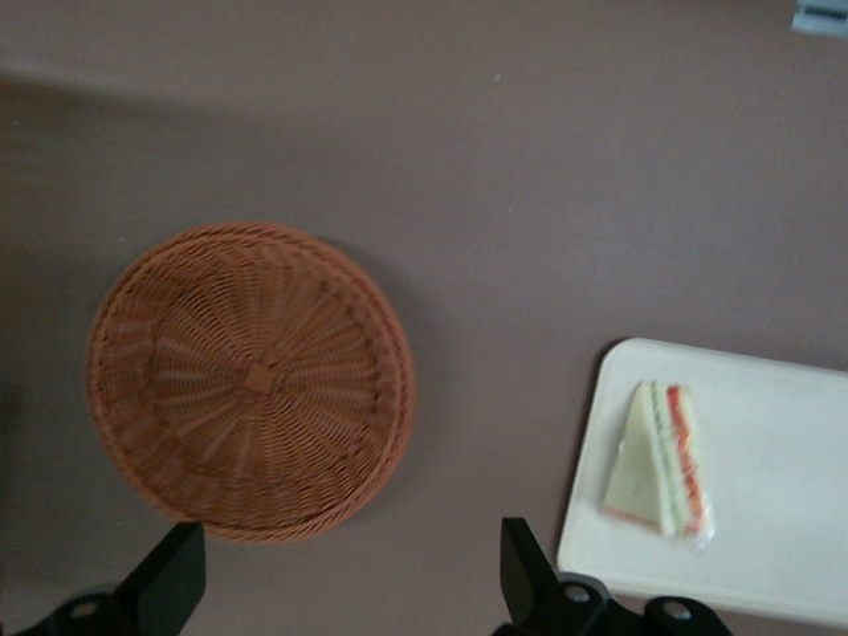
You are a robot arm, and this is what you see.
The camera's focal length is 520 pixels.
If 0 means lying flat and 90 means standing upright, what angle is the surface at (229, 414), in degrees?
1
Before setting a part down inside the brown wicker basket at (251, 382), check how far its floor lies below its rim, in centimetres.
4.6
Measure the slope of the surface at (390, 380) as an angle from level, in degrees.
59
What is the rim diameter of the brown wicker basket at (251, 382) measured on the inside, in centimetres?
27.2
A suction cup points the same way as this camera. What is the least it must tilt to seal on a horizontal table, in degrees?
7
